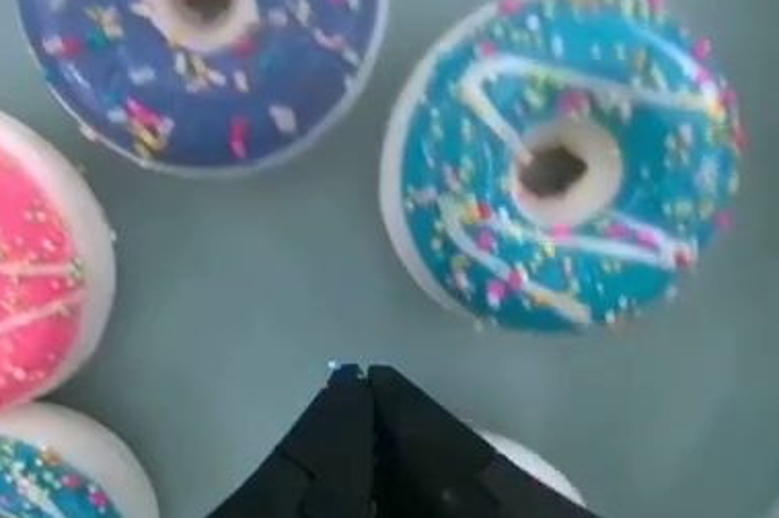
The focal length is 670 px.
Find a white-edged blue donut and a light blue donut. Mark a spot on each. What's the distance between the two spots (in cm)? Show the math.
White-edged blue donut: pixel (206, 27), depth ~ 8.4 cm
Light blue donut: pixel (566, 64), depth ~ 8.3 cm
Difference in the image plane ~ 4.5 cm
Depth difference = 8.4 - 8.3 = 0.1 cm
Total distance = sqrt(difference in the image plane**2 + depth difference**2) = sqrt(4.5**2 + 0.1**2) = 4.5 cm
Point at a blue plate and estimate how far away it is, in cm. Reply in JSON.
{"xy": [681, 410], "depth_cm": 11.4}
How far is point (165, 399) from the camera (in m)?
0.12
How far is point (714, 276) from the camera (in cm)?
10.6
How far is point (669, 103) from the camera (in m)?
0.08
